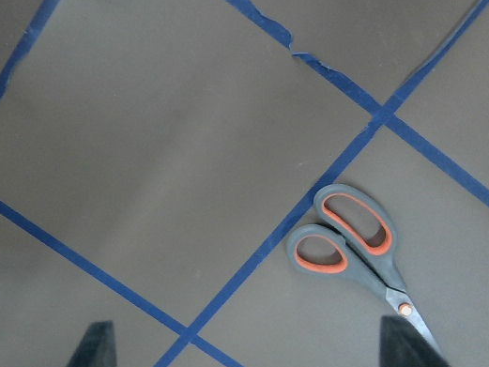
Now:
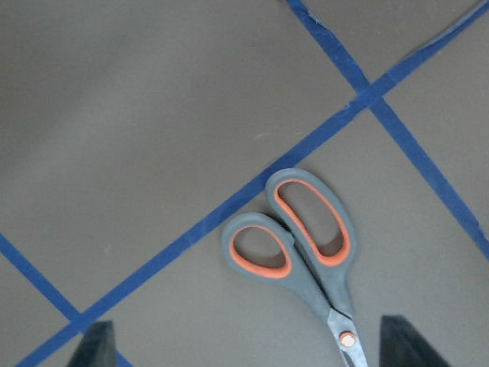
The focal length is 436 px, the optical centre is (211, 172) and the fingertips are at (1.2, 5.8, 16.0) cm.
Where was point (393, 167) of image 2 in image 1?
[414, 166]
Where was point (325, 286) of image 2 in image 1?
[378, 271]
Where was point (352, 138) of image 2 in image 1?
[376, 151]
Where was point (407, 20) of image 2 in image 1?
[401, 51]
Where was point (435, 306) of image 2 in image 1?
[474, 269]
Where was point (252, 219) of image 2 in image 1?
[308, 230]
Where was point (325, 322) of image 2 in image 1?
[384, 299]
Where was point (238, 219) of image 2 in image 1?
[297, 232]
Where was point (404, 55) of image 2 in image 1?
[404, 79]
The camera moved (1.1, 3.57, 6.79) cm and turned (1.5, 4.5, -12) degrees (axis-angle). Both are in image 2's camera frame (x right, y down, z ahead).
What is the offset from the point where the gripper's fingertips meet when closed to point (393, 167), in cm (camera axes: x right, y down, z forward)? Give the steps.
Same point in image 1: (414, 166)
Lens distortion: small
With the camera's turn undone = (414, 166) rotated by (-1.5, -4.5, 12) degrees = (370, 215)
Shift in y = 215 - 167 = 48 px
Pixels from centre = 215 - 172 = 43 px
Depth = (focal length * move down - pixels from centre * move ahead) / shift = (436 * 3.57 - 43 * 6.79) / 48 = (1556.52 - 291.97) / 48 = 1264.55 / 48 = 26.3 cm
Right of the camera = (x - centre x) * depth / focal length = (393 - 211) * 26.3 / 436 = 11.0 cm
Down from the camera = (y - centre y) * depth / focal length = (167 - 172) * 26.3 / 436 = -0.3 cm
Offset = (right, down, depth) - fingertips = (11.0, -0.3, 26.3) - (1.2, 5.8, 16.0) = (9.8, -6.1, 10.3) cm
Between the fingers? no
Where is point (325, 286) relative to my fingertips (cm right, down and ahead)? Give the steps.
Same point in image 1: (378, 271)
Lens distortion: small
With the camera's turn undone = (378, 271) rotated by (-1.5, -4.5, 12) degrees = (316, 309)
Shift in y = 309 - 286 = 23 px
Pixels from centre = 309 - 172 = 137 px
Depth = (focal length * move down - pixels from centre * move ahead) / shift = (436 * 3.57 - 137 * 6.79) / 23 = (1556.52 - 930.23) / 23 = 626.29 / 23 = 27.2 cm
Right of the camera = (x - centre x) * depth / focal length = (325 - 211) * 27.2 / 436 = 7.1 cm
Down from the camera = (y - centre y) * depth / focal length = (286 - 172) * 27.2 / 436 = 7.1 cm
Offset = (right, down, depth) - fingertips = (7.1, 7.1, 27.2) - (1.2, 5.8, 16.0) = (5.9, 1.3, 11.2) cm
Between the fingers? no
